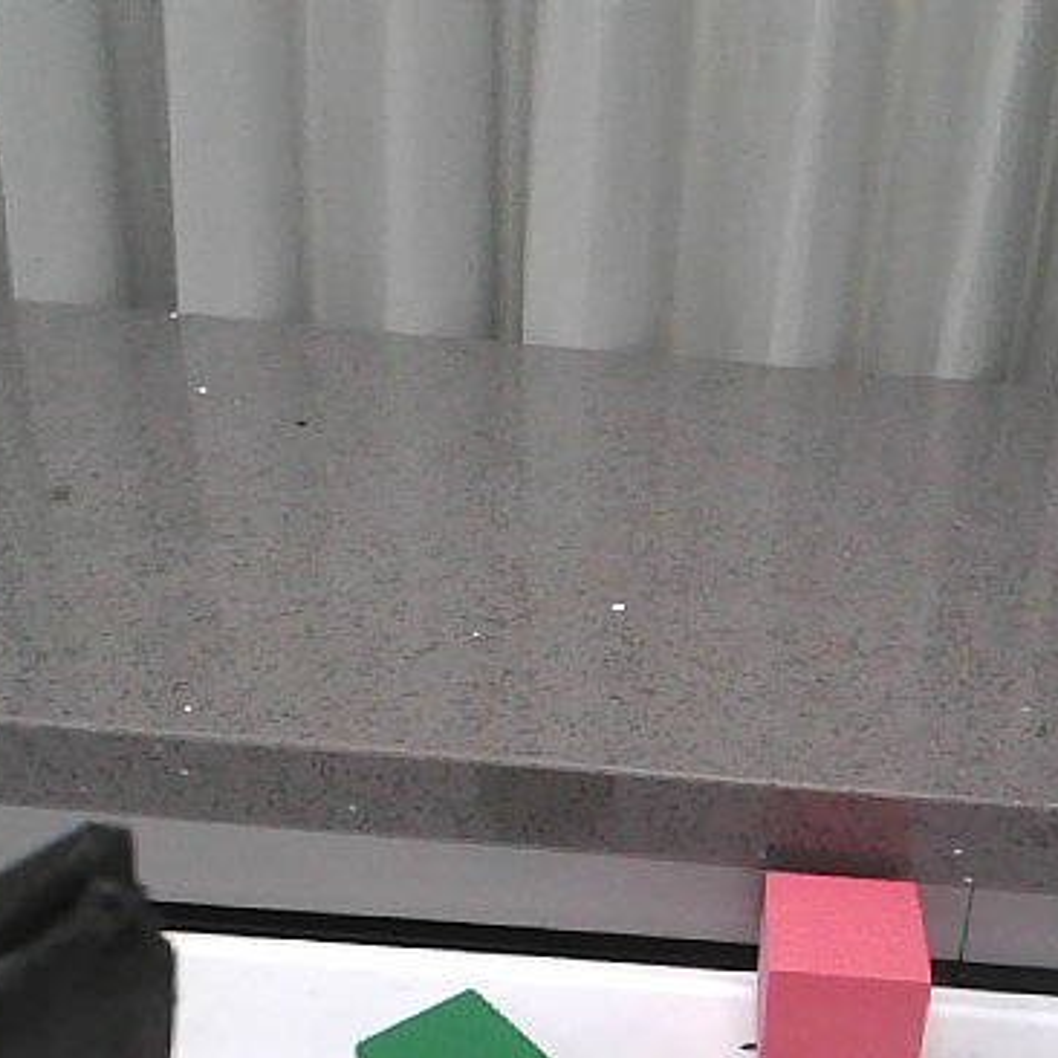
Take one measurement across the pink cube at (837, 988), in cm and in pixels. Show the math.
Actual size ≈ 6.0 cm
Opposite edges: (761, 983), (928, 995)
Apparent size = √((928 - 761)² + (995 - 983)²) = 167 px
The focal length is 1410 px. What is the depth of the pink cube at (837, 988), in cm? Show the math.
Distance from the camera = focal length × actual size / apparent size = 1410 × 6.0 / 167 = 50.7 cm
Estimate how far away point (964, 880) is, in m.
0.57
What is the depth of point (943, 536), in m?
0.81
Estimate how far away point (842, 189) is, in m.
1.08
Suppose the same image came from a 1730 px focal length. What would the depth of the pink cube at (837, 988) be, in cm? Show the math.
Distance from the camera = focal length × actual size / apparent size = 1730 × 6.0 / 167 = 62.2 cm
